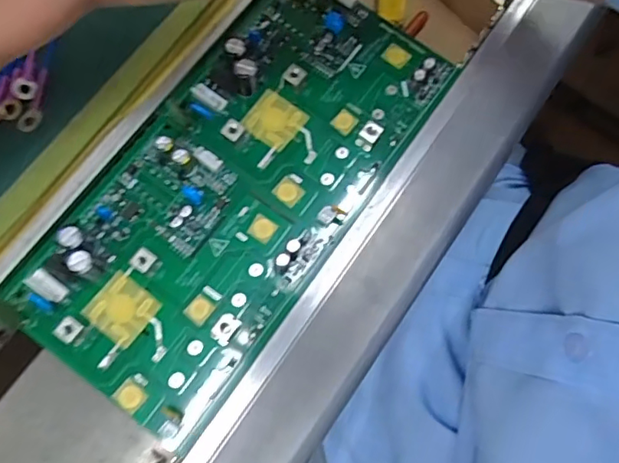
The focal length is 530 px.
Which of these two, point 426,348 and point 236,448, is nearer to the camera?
point 236,448

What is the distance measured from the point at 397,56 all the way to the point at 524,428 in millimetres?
211

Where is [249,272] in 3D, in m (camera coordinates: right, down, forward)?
(-0.031, 0.022, 0.277)

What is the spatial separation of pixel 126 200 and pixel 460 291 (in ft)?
0.74

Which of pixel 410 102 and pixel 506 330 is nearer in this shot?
pixel 506 330

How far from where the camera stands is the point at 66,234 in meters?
0.25

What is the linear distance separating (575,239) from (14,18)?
239 millimetres

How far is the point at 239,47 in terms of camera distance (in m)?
0.28

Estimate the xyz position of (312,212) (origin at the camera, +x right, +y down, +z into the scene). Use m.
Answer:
(0.002, -0.010, 0.288)

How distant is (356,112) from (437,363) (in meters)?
0.17

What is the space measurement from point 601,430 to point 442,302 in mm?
164

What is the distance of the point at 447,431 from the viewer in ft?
1.13

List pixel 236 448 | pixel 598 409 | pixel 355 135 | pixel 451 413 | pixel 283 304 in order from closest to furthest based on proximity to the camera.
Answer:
pixel 598 409, pixel 236 448, pixel 283 304, pixel 355 135, pixel 451 413

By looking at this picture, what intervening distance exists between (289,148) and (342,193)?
1.54 inches

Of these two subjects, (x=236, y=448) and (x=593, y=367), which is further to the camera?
(x=236, y=448)

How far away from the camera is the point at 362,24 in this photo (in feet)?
1.05

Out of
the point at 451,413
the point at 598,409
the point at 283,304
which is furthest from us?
the point at 451,413

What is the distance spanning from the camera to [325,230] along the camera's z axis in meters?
0.28

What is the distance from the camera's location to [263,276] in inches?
10.90

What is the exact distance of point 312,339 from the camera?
0.26 meters

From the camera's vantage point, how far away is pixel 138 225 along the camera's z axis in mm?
278

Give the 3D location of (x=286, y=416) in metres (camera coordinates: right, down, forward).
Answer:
(-0.011, 0.088, 0.254)

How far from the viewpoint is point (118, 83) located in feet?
0.91
